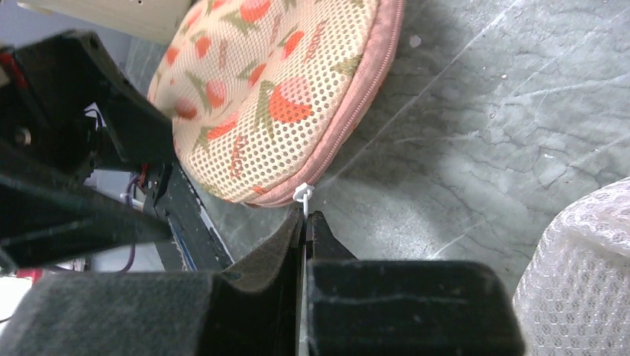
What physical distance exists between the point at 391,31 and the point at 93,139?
24.4 centimetres

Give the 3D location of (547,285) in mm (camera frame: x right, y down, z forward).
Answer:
(80, 38, 112)

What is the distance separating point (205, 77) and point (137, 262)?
0.375m

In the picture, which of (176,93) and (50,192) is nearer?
(50,192)

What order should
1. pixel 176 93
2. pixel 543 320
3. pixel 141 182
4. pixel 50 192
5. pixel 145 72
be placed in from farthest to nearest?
pixel 145 72 → pixel 141 182 → pixel 176 93 → pixel 50 192 → pixel 543 320

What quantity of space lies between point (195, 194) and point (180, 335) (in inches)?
14.29

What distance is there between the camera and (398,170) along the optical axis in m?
0.184

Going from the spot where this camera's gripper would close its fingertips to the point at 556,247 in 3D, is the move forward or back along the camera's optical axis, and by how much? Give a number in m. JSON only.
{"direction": "back", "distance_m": 0.039}

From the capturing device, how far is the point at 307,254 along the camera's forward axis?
93mm

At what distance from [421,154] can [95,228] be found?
0.614 feet

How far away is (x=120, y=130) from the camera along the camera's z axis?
0.828 feet

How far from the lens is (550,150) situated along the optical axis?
0.133 meters

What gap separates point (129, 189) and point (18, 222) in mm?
393

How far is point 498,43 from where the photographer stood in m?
0.151

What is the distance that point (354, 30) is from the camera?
13.8 cm

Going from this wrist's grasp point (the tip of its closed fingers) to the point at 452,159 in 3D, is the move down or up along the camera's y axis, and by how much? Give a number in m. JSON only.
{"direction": "up", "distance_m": 0.027}

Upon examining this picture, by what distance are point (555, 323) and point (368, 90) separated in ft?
0.366

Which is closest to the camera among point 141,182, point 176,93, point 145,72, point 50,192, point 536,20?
point 536,20

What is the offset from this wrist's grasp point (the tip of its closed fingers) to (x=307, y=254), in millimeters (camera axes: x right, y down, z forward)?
(2, 4, -56)

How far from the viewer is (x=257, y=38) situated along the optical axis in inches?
8.06

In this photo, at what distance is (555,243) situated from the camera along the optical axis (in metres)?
0.110

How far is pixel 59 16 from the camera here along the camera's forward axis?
571mm

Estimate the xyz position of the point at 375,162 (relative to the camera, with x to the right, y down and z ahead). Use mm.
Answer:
(33, -9, 195)

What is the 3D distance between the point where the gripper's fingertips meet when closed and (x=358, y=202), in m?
0.061

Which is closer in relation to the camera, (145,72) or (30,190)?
(30,190)

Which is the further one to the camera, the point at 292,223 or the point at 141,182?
the point at 141,182

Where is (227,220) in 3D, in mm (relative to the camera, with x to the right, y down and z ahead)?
(-90, 43, 313)
